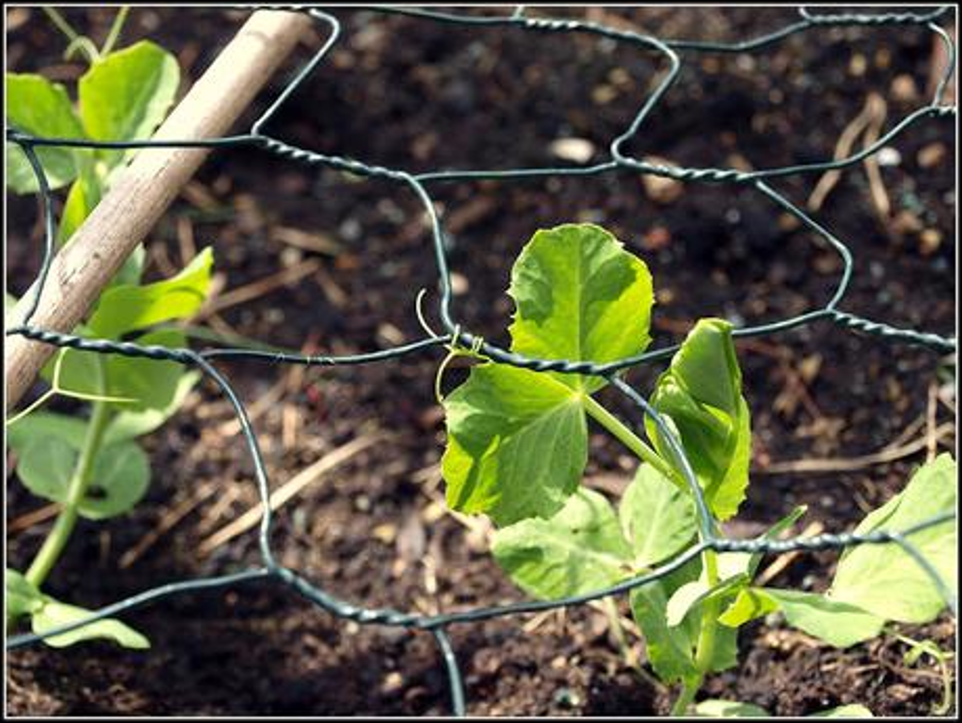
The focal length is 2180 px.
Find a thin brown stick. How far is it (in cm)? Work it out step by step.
Pixel: (854, 460)
Opposite edges: (756, 473), (954, 431)
Apparent size = sqrt((954 - 756)^2 + (473 - 431)^2) = 202 px
Real size: about 3.1 cm
Distance from the camera = focal length * real size / apparent size = 2180 * 3.1 / 202 = 33.5 cm
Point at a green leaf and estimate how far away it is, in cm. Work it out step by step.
Pixel: (707, 414)
Opposite edges: (695, 327), (722, 519)
Apparent size = sqrt((722 - 695)^2 + (519 - 327)^2) = 194 px
Real size: about 2.2 cm
Distance from the camera = focal length * real size / apparent size = 2180 * 2.2 / 194 = 24.7 cm
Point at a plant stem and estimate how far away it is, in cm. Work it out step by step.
Pixel: (72, 496)
Opposite edges: (36, 586), (101, 370)
Apparent size = sqrt((101 - 36)^2 + (586 - 370)^2) = 226 px
Real size: about 3.2 cm
Distance from the camera = focal length * real size / apparent size = 2180 * 3.2 / 226 = 30.9 cm
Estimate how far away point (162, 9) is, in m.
0.428
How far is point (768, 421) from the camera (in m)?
0.345
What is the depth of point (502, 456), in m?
0.256
